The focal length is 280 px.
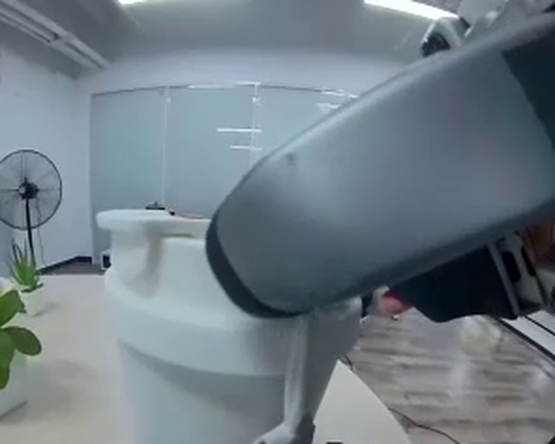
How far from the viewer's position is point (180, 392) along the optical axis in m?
0.061

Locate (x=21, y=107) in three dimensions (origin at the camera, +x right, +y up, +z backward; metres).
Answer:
(-2.547, 1.435, -2.346)

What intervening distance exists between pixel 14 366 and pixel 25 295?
9.40 inches

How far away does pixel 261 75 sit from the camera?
349.4 cm

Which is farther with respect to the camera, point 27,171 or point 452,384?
point 27,171

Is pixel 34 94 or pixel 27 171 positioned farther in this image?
pixel 34 94

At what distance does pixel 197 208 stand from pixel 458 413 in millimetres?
3213

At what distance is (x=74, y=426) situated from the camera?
16.4 centimetres

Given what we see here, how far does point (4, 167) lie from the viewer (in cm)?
200.2

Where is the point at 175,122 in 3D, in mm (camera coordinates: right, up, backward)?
(-1194, 1269, -3437)

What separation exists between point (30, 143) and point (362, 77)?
384.0cm

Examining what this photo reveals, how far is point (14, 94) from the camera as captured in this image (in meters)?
2.225

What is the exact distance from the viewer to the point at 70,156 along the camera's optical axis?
313.2 centimetres

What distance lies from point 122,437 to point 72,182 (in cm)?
396.6

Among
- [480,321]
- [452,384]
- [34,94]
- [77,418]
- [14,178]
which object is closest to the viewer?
[77,418]

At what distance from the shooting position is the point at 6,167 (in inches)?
79.33

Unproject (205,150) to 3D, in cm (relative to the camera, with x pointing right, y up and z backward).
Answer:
(-83.6, 88.0, -344.7)

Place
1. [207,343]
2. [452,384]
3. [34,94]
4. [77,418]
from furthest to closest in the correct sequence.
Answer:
[34,94]
[452,384]
[77,418]
[207,343]

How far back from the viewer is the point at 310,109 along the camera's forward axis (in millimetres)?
3499

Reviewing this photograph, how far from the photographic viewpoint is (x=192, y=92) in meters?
3.448

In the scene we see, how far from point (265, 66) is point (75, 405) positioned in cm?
390.0

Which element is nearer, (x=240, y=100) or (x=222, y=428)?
(x=222, y=428)
